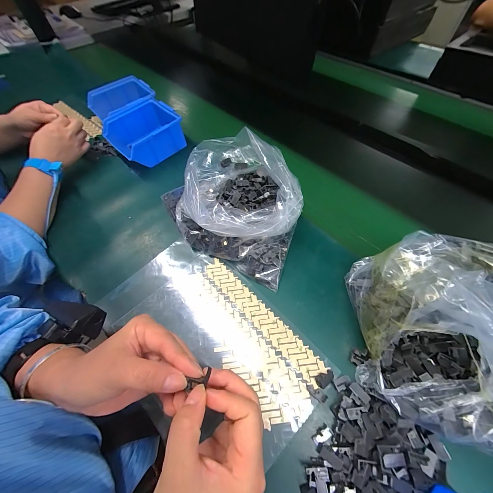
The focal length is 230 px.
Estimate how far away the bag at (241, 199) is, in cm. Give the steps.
Edges: (162, 196), (285, 261)
Actual span: about 21.9 cm
Span in pixels = sqrt((285 - 162)^2 + (261 - 196)^2) = 139 px
Depth = focal length * actual span / span in pixels = 230 * 21.9 / 139 = 36.2 cm
